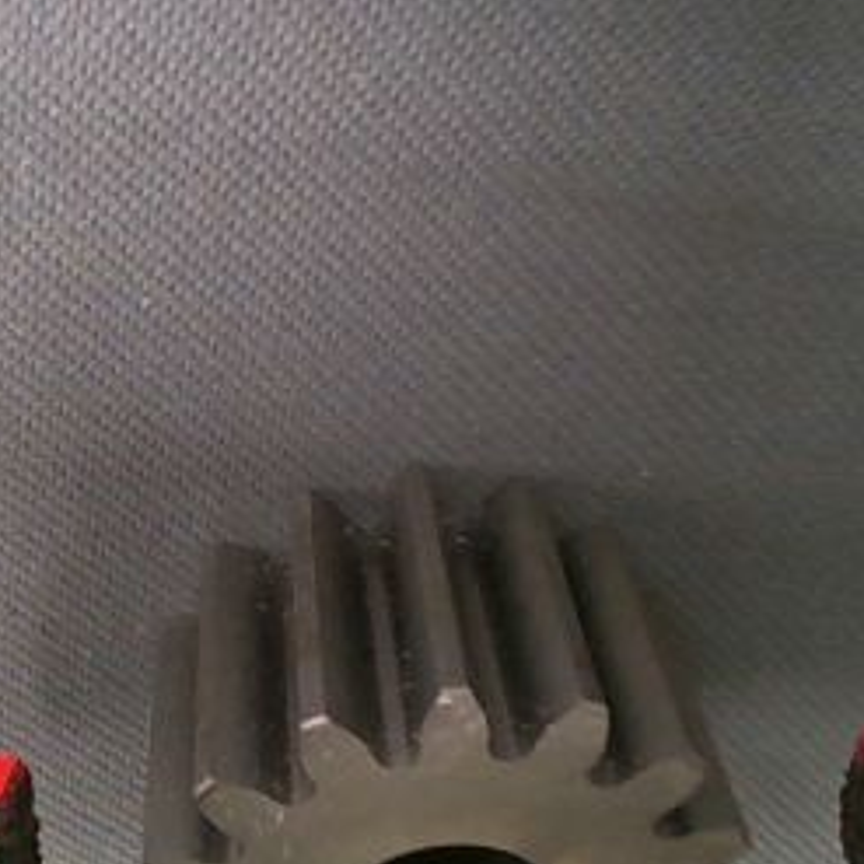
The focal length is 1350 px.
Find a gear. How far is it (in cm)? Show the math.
Location: (435, 830)
Edges: (149, 770), (729, 788)
Apparent span = sqrt((729 - 149)**2 + (788 - 770)**2) = 580 px
Actual span ~ 3.8 cm
Depth = focal length * actual span / apparent span = 1350 * 3.8 / 580 = 8.8 cm
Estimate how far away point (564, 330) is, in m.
0.10
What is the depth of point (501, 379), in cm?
10.0
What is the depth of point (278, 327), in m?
0.10
